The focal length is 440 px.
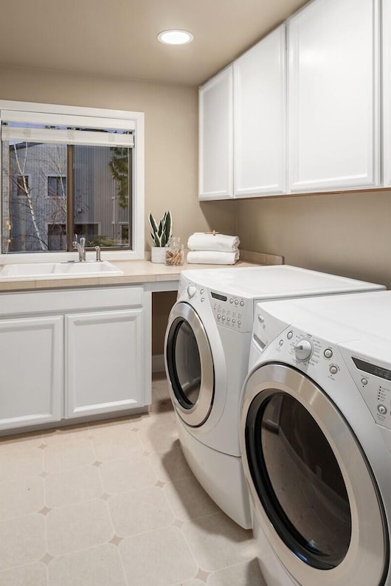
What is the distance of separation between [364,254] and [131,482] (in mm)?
1547

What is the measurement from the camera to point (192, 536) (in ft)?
5.66

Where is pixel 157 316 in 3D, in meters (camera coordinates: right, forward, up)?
(-0.29, 3.42, -0.18)

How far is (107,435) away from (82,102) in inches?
87.7

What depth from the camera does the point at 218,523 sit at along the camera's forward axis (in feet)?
5.89

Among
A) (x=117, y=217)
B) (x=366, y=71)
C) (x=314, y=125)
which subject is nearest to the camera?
(x=366, y=71)

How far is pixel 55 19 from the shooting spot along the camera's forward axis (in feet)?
7.10

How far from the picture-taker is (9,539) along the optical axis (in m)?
1.71

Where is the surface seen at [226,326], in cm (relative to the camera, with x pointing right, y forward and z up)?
(12, 172, -13)

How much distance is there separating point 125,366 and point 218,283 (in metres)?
0.99

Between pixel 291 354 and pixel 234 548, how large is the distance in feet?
3.02

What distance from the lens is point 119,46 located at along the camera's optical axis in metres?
2.51

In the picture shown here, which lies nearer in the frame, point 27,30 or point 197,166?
point 27,30

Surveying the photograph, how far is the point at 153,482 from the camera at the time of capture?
2.07 m

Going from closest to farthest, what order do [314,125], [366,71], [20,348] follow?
[366,71]
[314,125]
[20,348]

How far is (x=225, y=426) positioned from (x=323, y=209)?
53.3 inches

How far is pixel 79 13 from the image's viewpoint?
2104 millimetres

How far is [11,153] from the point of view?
302cm

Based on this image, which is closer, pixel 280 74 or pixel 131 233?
pixel 280 74

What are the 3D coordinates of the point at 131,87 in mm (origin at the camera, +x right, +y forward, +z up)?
(-468, 3154, 1508)

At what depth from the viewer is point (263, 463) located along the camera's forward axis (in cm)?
137

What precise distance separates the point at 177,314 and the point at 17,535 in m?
1.08

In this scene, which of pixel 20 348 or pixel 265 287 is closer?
pixel 265 287
